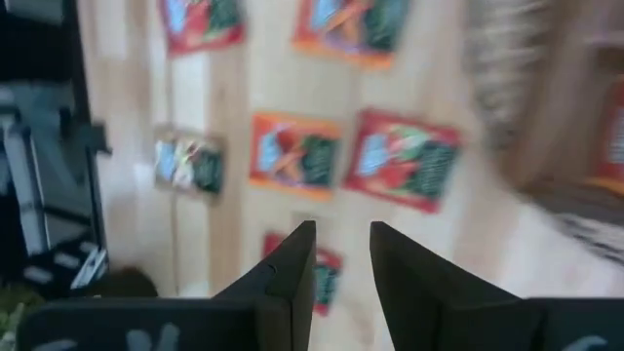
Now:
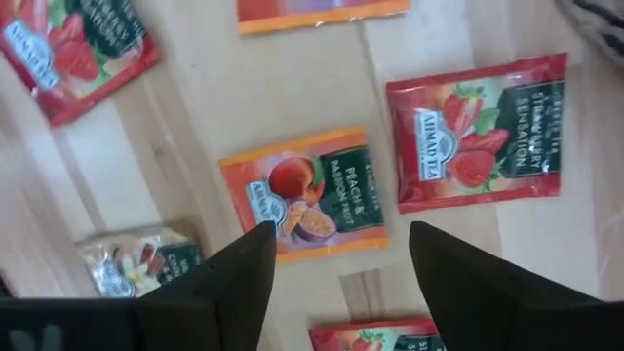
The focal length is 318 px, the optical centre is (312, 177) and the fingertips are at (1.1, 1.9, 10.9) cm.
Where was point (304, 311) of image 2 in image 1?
[263, 222]
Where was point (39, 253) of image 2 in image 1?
[131, 122]
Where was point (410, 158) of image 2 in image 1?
[359, 157]
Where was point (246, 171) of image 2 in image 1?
[266, 125]
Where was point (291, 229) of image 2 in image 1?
[277, 169]
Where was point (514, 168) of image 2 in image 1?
[416, 188]
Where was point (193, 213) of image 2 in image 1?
[225, 136]
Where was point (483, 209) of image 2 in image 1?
[390, 205]
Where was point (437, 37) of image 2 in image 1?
[400, 90]
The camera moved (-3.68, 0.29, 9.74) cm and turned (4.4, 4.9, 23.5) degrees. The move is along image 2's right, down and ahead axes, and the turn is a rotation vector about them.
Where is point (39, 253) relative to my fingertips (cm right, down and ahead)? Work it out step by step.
Match in image 1: (131, 122)
Lens distortion: small
With the camera's turn undone = (131, 122) rotated by (-4.4, -4.9, -23.5) degrees = (92, 230)
Parallax in x = 92 - 39 = 53 px
Pixels from centre = 92 - 312 = -220 px
Depth = (focal length · move right - pixels from centre · move ahead) / parallax = (318 · (-3.68) - (-220) · 9.74) / 53 = (-1170.24 - (-2142.8)) / 53 = 972.56 / 53 = 18.4 cm
Right of the camera ≈ -16.0 cm
Down from the camera ≈ 4.4 cm
Offset = (right, down, depth) - fingertips = (-16.0, 4.4, 18.4) - (1.1, 1.9, 10.9) = (-17.1, 2.5, 7.5) cm
Would closing now pinch that exact spot? no
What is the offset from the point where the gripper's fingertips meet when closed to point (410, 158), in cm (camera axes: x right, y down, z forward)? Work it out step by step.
Match in image 1: (359, 157)
Lens distortion: small
With the camera's turn undone = (359, 157) rotated by (-4.4, -4.9, -23.5) degrees = (325, 169)
Parallax in x = 325 - 410 = -85 px
Pixels from centre = 325 - 312 = 13 px
Depth = (focal length · move right - pixels from centre · move ahead) / parallax = (318 · (-3.68) - 13 · 9.74) / (-85) = (-1170.24 - 126.62) / (-85) = -1296.86 / (-85) = 15.3 cm
Right of the camera = (x - centre x) · depth / focal length = (410 - 312) · 15.3 / 318 = 4.7 cm
Down from the camera = (y - centre y) · depth / focal length = (158 - 177) · 15.3 / 318 = -0.9 cm
Offset = (right, down, depth) - fingertips = (4.7, -0.9, 15.3) - (1.1, 1.9, 10.9) = (3.6, -2.8, 4.4) cm
Would closing now pinch that exact spot? no
